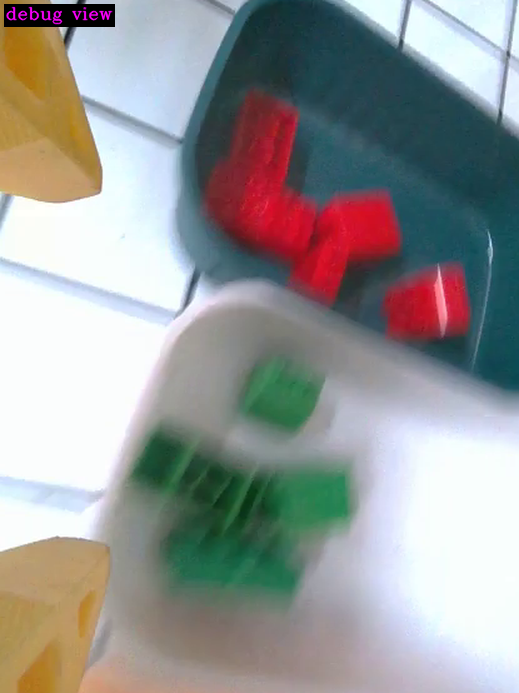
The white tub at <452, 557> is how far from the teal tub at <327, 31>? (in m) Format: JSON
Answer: {"result_m": 0.313}
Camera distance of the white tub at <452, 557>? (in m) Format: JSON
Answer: {"result_m": 0.302}
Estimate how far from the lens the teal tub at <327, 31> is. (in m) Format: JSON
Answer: {"result_m": 0.266}
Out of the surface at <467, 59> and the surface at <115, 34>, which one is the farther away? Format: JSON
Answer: {"result": "surface at <467, 59>"}
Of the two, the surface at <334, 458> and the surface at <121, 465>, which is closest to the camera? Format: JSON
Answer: {"result": "surface at <121, 465>"}
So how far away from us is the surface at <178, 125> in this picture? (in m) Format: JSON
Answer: {"result_m": 0.284}
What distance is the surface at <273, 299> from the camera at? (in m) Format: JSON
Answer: {"result_m": 0.216}
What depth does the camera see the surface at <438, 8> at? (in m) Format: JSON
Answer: {"result_m": 0.382}
